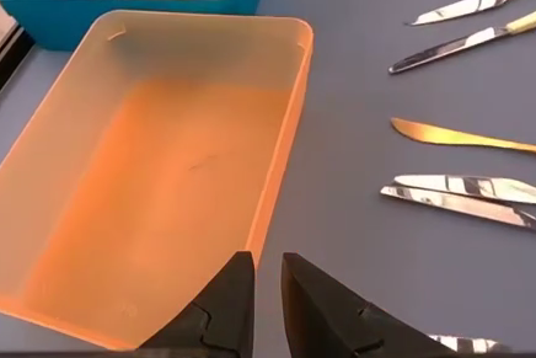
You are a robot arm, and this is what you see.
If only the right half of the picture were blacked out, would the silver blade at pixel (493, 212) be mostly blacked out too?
Yes

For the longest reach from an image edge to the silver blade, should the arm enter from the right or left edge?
Left

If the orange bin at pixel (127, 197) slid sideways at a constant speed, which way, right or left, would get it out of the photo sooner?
Left

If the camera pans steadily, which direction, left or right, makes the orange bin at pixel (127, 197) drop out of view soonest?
Right

